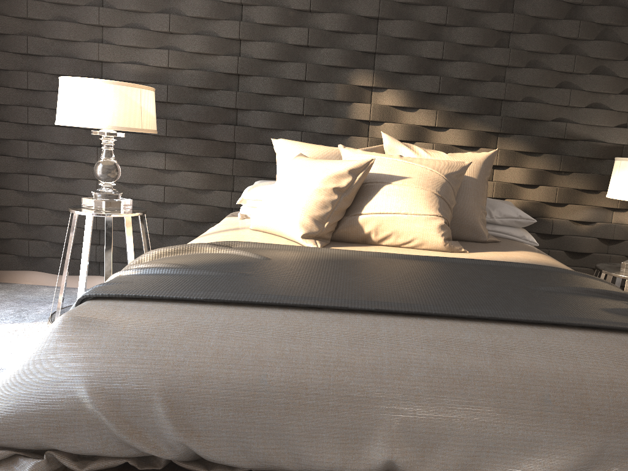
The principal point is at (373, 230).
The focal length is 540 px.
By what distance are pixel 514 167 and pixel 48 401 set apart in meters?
2.80

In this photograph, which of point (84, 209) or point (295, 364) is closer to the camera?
point (295, 364)

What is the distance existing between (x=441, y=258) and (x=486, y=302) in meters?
0.49

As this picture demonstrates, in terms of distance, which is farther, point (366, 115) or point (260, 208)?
point (366, 115)

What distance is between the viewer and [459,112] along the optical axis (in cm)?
328

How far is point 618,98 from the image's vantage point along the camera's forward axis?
3303 mm

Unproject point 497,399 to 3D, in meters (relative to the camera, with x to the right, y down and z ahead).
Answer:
(0.28, 0.39, 1.24)

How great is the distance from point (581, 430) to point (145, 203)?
2831 mm

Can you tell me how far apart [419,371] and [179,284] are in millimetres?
710

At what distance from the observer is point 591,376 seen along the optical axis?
51.2 inches

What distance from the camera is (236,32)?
314cm

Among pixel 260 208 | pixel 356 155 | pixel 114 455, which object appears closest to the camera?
pixel 114 455

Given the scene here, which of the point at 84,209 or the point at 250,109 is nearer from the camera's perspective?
the point at 84,209

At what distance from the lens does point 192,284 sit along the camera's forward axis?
150cm

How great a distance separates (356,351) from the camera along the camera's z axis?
1.28 m

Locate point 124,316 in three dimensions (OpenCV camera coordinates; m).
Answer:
(-0.62, 0.21, 1.34)

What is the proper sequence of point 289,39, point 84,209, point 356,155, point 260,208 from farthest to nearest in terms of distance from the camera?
1. point 289,39
2. point 84,209
3. point 356,155
4. point 260,208

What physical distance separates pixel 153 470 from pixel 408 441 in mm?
587

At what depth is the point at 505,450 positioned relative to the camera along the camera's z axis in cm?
123

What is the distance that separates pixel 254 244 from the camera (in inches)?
78.0

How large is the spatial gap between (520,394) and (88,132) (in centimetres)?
299

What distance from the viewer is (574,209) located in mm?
3389

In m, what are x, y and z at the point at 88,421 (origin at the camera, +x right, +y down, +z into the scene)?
(-0.62, 0.41, 1.17)
